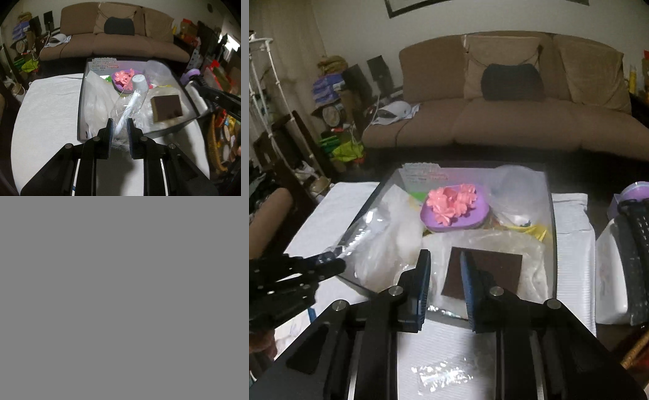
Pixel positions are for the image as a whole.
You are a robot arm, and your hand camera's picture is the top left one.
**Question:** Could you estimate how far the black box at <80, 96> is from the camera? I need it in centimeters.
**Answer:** 20.3 centimeters.

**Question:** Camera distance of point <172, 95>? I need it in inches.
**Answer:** 9.5 inches.

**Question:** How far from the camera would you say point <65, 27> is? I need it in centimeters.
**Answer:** 85.6 centimeters.

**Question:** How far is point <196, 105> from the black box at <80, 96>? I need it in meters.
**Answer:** 0.439 meters.

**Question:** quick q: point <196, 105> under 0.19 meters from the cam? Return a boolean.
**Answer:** False

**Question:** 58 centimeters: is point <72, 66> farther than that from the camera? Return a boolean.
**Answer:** True

